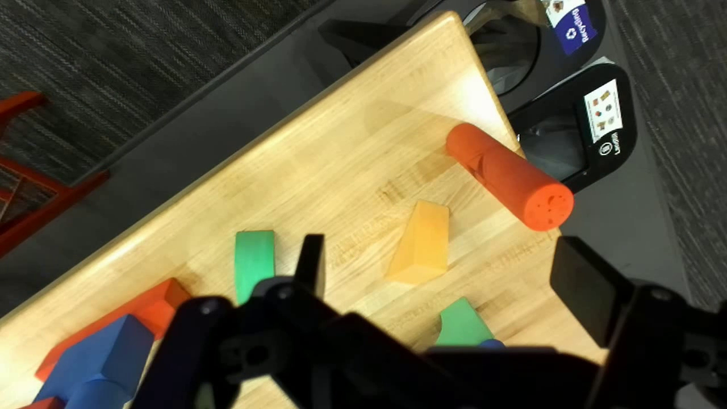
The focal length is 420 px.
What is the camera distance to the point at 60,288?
41.2cm

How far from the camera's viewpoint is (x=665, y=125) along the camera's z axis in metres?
1.798

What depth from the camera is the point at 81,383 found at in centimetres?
32.7

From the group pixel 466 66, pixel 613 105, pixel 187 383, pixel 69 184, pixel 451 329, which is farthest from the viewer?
pixel 69 184

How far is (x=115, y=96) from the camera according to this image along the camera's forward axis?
1210 mm

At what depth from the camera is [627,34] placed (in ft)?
5.220

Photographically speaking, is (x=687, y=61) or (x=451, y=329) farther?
(x=687, y=61)

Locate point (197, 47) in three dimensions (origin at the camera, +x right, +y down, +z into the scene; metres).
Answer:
(-0.480, -0.454, 1.203)

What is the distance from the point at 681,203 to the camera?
2.002 m

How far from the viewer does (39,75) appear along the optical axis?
1.154 m

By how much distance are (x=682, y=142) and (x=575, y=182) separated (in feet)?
3.742

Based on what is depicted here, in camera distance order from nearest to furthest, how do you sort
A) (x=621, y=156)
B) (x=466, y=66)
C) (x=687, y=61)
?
(x=466, y=66) → (x=621, y=156) → (x=687, y=61)

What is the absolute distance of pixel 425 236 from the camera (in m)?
0.425

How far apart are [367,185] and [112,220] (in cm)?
131.4

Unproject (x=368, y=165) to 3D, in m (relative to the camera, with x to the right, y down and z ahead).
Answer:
(0.005, -0.039, 0.416)

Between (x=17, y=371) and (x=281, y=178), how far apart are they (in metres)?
0.352

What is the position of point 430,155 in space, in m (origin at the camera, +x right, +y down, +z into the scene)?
(0.068, -0.050, 0.425)

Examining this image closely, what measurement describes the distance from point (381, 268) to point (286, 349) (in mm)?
360

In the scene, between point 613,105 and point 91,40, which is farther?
point 91,40

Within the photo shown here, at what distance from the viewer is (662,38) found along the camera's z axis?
1.626 meters

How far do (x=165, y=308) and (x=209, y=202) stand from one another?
10.8 cm

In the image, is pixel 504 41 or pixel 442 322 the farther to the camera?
pixel 504 41

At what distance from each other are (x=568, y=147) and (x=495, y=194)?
957mm
